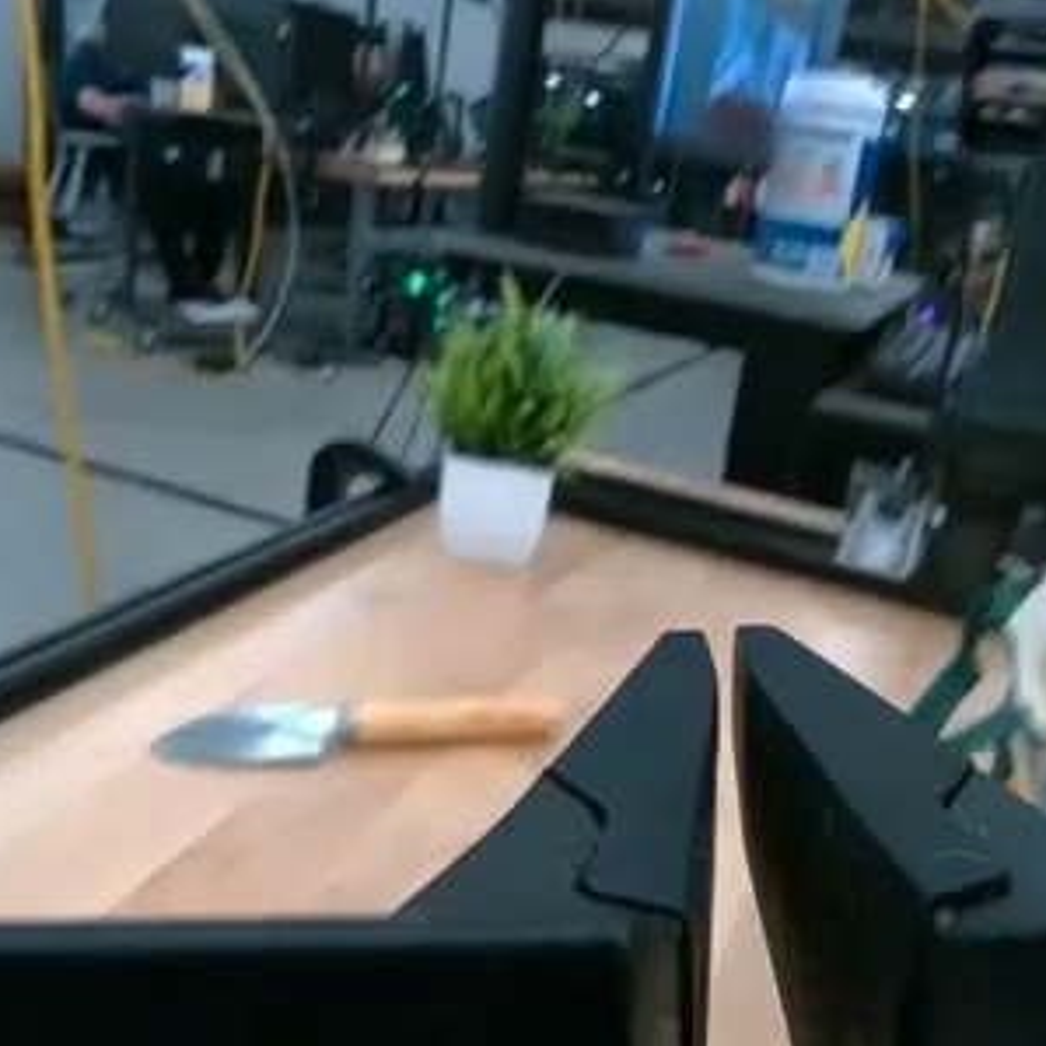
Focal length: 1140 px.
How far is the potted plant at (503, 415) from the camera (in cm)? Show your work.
Actual size ≈ 15.2 cm
Endpoints: (443, 536), (554, 314)
Apparent size = √((554 − 443)² + (536 − 314)²) = 248 px
Depth = focal length × actual size ÷ apparent size = 1140 × 15.2 ÷ 248 = 69.9 cm
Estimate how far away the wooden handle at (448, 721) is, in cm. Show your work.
Actual size ≈ 9.2 cm
Endpoints: (354, 725), (560, 717)
Apparent size = √((560 − 354)² + (725 − 717)²) = 206 px
Depth = focal length × actual size ÷ apparent size = 1140 × 9.2 ÷ 206 = 50.9 cm
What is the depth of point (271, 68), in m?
4.539
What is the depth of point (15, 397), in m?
3.743
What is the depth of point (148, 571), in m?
2.658
